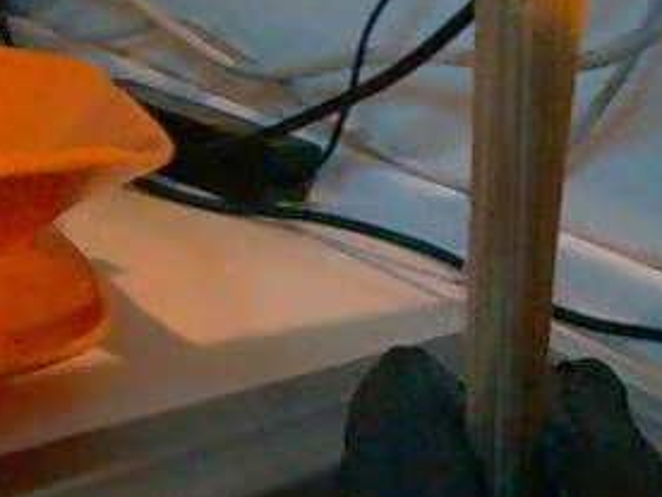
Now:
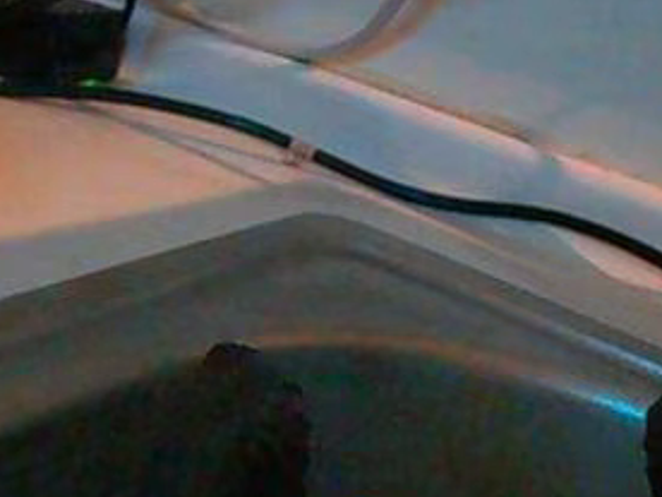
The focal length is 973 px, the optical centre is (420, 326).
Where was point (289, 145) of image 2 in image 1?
[461, 266]
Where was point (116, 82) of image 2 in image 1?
[308, 204]
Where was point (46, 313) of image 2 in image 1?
[298, 398]
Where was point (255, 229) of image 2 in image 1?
[442, 338]
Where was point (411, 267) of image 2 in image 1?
hidden
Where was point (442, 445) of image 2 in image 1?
out of view
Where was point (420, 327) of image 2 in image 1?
hidden
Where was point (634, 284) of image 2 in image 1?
out of view
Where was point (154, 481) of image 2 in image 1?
on the gripper
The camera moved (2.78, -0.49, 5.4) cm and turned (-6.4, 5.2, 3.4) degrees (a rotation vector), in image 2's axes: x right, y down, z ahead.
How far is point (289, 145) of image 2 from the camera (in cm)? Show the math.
In image 1: (461, 266)
Lens distortion: small
Corrected for the turn = (461, 266) rotated by (6.4, -5.2, -3.4) degrees = (366, 156)
Disparity in x = 366 − 289 = 77 px
Pixels from centre = 366 − 420 = -54 px
Depth = (focal length × move right − pixels from centre × move ahead) ÷ disparity = (973 × 2.78 − (-54) × 5.4) ÷ 77 = (2704.94 − (-291.6)) ÷ 77 = 2996.54 ÷ 77 = 38.9 cm
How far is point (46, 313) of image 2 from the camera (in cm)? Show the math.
In image 1: (298, 398)
Lens distortion: small
Corrected for the turn = (298, 398) rotated by (6.4, -5.2, -3.4) degrees = (209, 299)
Disparity in x = 209 − 46 = 163 px
Pixels from centre = 209 − 420 = -211 px
Depth = (focal length × move right − pixels from centre × move ahead) ÷ disparity = (973 × 2.78 − (-211) × 5.4) ÷ 163 = (2704.94 − (-1139.4)) ÷ 163 = 3844.34 ÷ 163 = 23.6 cm
